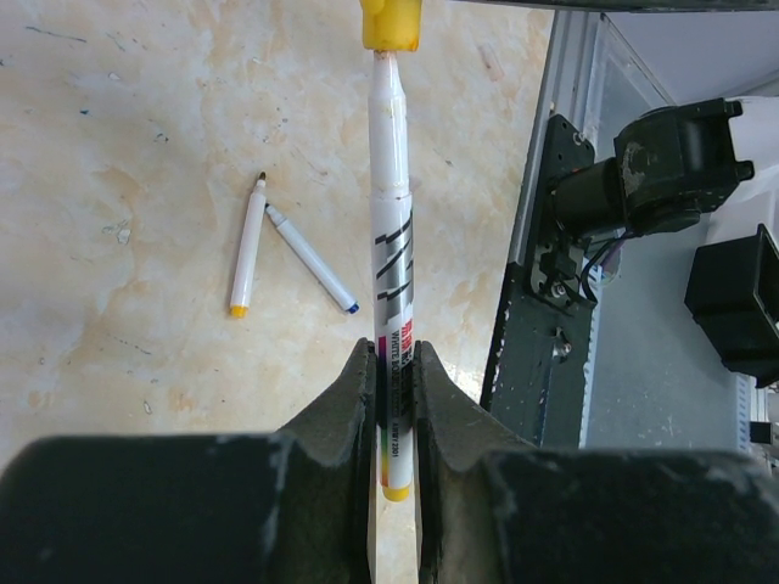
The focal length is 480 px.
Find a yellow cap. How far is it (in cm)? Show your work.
Position in the image: (391, 21)
Opposite edges: (363, 25), (419, 25)
Size in pixels = 419 - 363 = 56 px
True size ≈ 1.1 cm
Distance from the camera = focal length · true size / size in pixels = 480 · 1.1 / 56 = 9.4 cm
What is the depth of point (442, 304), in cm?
35.7
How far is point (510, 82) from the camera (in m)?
0.45
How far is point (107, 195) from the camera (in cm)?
23.4
